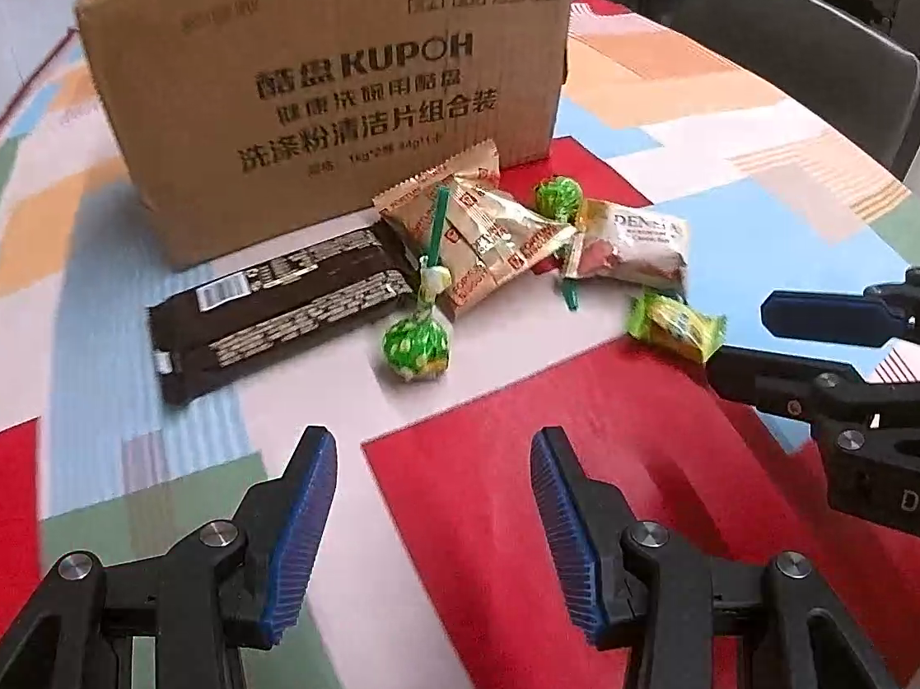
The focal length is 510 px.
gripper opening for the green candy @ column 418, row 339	0.024 m
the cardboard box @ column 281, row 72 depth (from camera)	0.188 m
